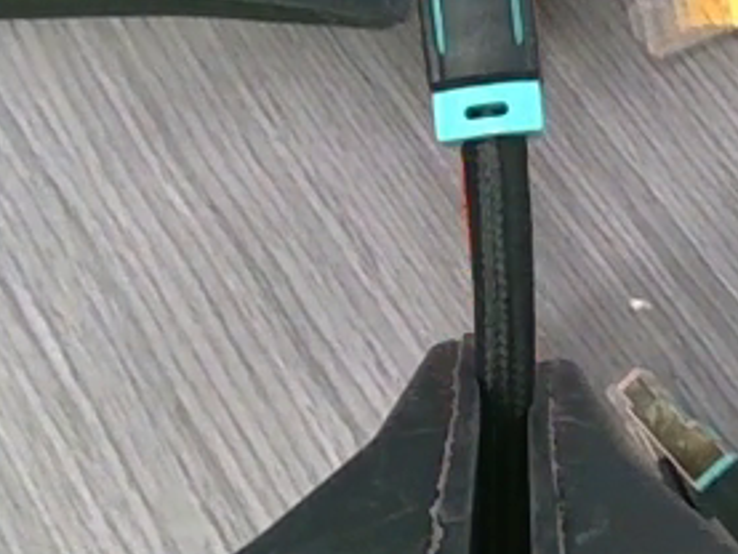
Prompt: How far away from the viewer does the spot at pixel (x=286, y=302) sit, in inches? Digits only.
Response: 8.8

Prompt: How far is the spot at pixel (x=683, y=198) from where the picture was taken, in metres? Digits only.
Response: 0.209

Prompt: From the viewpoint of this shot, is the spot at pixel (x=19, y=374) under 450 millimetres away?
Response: Yes.

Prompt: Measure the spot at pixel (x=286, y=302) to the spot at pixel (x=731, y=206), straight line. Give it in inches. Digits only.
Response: 3.4

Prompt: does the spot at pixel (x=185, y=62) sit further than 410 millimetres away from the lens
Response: No.

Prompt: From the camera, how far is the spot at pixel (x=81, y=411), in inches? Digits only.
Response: 9.1

